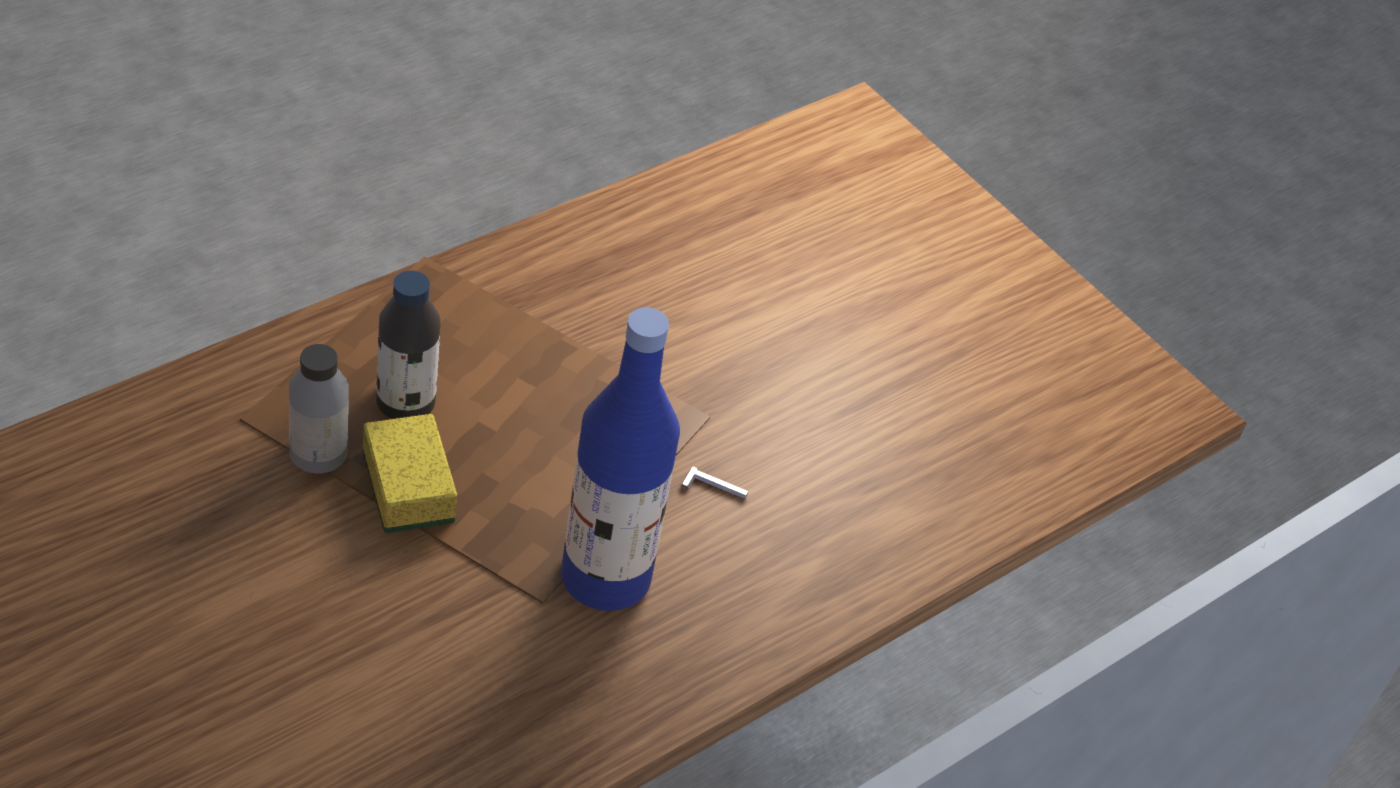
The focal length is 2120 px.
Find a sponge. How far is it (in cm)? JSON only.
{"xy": [409, 473], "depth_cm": 176.0}
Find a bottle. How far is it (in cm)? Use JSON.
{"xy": [408, 349], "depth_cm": 178.1}
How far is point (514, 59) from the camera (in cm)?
327.4
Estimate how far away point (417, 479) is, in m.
1.757
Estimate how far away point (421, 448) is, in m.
1.780
